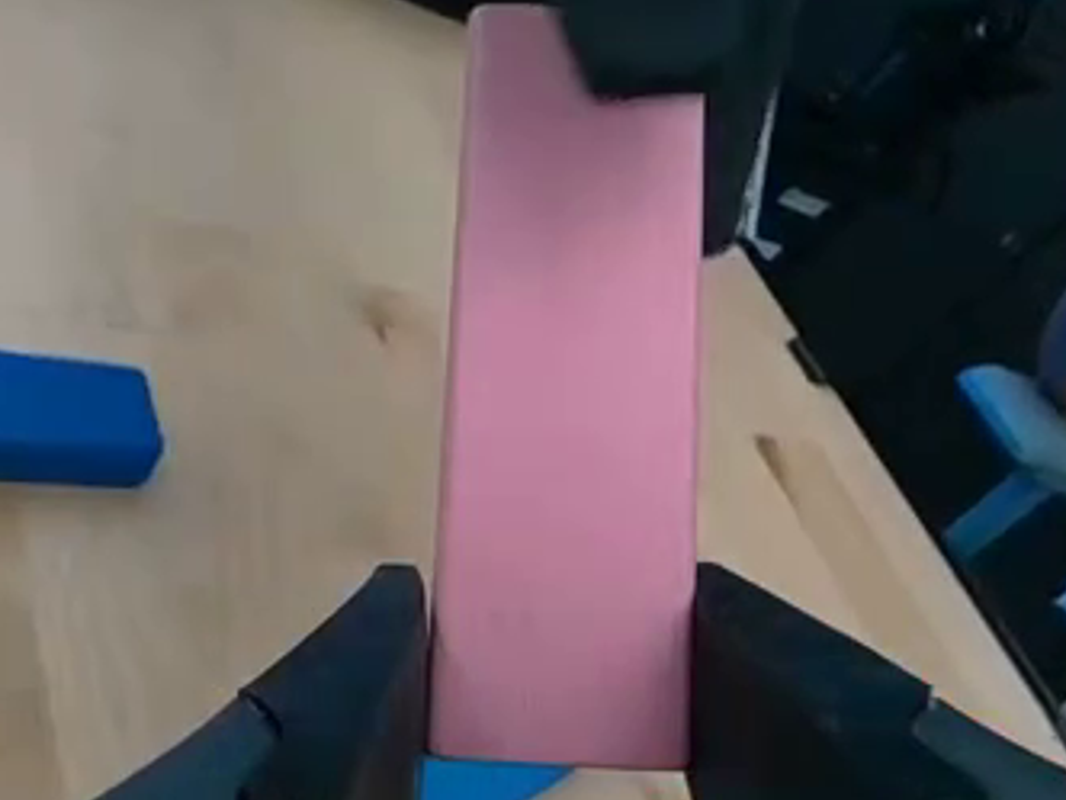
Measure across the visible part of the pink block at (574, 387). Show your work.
Physical size: about 2.3 cm
Edge pixels: (450, 382), (693, 392)
Apparent size = sqrt((693 - 450)^2 + (392 - 382)^2) = 243 px
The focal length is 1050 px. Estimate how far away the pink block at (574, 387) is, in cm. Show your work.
Depth = focal length * physical size / apparent size = 1050 * 2.3 / 243 = 9.9 cm
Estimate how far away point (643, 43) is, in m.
0.088
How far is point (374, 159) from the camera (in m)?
0.378
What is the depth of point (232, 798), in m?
0.061
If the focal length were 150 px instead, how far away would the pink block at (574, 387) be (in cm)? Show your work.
Depth = focal length * physical size / apparent size = 150 * 2.3 / 243 = 1.4 cm
